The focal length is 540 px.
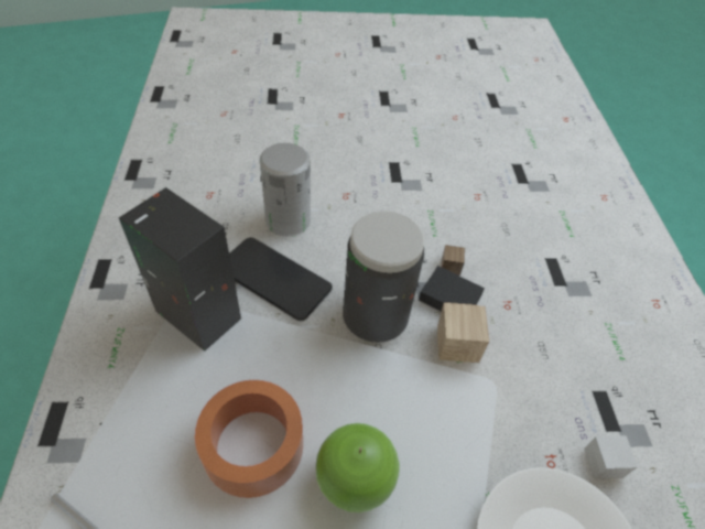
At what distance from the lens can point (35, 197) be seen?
204.3cm

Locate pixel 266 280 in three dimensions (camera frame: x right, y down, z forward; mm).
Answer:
(-114, 21, 714)

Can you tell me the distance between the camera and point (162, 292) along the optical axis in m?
0.612

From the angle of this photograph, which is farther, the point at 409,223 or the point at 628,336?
the point at 628,336

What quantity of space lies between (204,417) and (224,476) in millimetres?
65

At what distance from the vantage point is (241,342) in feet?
2.170

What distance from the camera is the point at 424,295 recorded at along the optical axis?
70.1 cm

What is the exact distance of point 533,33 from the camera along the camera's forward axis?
1.198 meters

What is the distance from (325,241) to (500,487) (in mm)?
392

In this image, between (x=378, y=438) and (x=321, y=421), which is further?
(x=321, y=421)

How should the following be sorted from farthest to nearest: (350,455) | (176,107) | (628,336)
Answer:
(176,107), (628,336), (350,455)

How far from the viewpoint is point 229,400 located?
0.562 meters

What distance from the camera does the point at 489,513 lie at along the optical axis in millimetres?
534

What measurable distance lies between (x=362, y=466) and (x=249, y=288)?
0.973 ft

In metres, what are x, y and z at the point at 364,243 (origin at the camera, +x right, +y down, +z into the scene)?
(0.012, -0.023, 0.571)

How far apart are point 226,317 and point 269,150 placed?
0.225 metres

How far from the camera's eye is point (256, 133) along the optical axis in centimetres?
92.1
